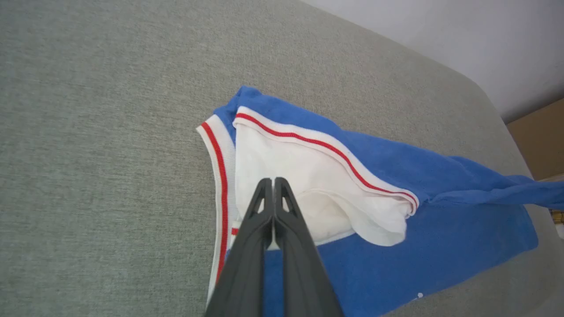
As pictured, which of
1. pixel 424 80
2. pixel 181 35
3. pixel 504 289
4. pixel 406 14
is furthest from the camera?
pixel 406 14

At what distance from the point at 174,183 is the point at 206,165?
0.082 feet

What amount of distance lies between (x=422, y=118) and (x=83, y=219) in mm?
369

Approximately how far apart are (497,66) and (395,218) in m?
0.851

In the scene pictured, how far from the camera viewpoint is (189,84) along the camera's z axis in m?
0.184

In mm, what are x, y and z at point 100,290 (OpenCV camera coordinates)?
(-104, 79, 118)

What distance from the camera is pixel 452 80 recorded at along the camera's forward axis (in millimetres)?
428

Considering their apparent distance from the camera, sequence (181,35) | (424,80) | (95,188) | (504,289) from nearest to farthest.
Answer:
(95,188) < (181,35) < (504,289) < (424,80)

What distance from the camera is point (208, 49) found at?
211 millimetres

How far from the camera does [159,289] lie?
5.07 inches

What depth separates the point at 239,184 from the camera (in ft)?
0.469

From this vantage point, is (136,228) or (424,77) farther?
(424,77)

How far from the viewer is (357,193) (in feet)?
0.547

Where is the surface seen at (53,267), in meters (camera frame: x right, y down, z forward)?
(-0.129, 0.065, 0.114)

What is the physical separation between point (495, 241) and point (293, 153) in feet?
0.980

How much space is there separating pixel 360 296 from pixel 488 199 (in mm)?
209

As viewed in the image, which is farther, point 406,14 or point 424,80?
point 406,14

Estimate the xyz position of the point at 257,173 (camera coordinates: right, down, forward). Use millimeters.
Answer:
(-16, 14, 147)

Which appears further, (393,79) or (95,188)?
(393,79)

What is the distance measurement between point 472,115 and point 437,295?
0.327m

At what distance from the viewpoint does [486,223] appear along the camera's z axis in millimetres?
259

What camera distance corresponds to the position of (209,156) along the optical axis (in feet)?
0.546

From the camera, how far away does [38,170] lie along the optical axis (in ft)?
0.414
